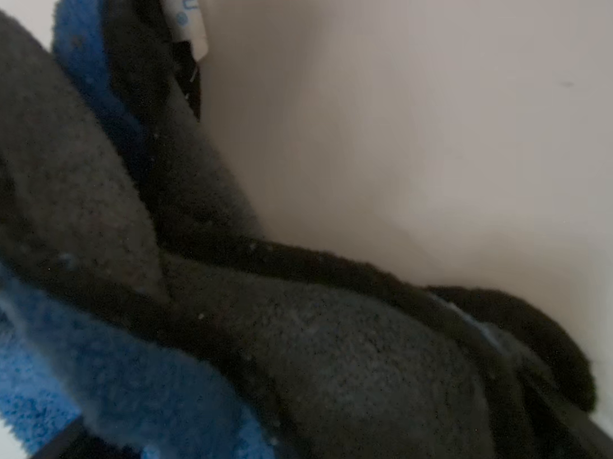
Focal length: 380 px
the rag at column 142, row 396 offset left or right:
1.1 in left
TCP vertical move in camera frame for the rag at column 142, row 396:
Up
